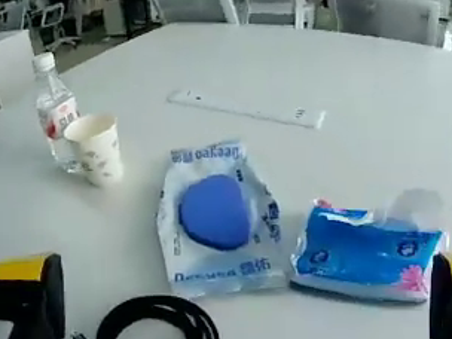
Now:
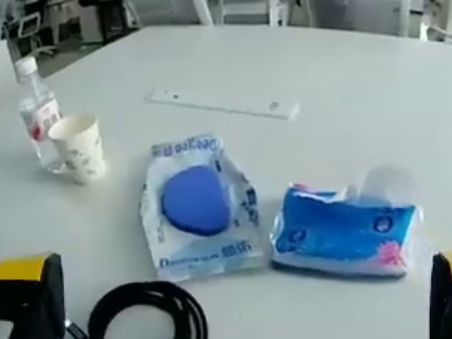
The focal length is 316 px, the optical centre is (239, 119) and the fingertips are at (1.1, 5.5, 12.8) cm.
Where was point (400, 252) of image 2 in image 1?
[423, 277]
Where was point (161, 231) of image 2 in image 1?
[177, 242]
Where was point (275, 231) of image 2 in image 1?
[297, 251]
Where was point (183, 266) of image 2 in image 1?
[198, 282]
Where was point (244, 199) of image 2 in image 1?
[265, 213]
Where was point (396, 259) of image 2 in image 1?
[418, 285]
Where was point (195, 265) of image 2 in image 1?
[211, 281]
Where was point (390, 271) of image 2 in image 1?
[411, 297]
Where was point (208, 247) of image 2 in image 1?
[226, 263]
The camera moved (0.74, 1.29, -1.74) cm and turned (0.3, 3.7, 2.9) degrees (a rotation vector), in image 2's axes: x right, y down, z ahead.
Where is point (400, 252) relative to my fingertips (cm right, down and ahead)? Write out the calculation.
Same point in image 1: (423, 277)
Lens distortion: too large to triangulate
Depth ≈ 25.9 cm
Right of the camera ≈ 15.7 cm
Down from the camera ≈ 12.9 cm
Offset = (right, down, depth) - fingertips = (15.7, 12.9, 25.9) - (1.1, 5.5, 12.8) = (14.6, 7.4, 13.1) cm
Between the fingers? no
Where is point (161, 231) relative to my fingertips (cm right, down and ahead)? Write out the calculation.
Same point in image 1: (177, 242)
Lens distortion: too large to triangulate
Depth ≈ 32.0 cm
Right of the camera ≈ -8.5 cm
Down from the camera ≈ 12.1 cm
Offset = (right, down, depth) - fingertips = (-8.5, 12.1, 32.0) - (1.1, 5.5, 12.8) = (-9.6, 6.6, 19.2) cm
Between the fingers? no
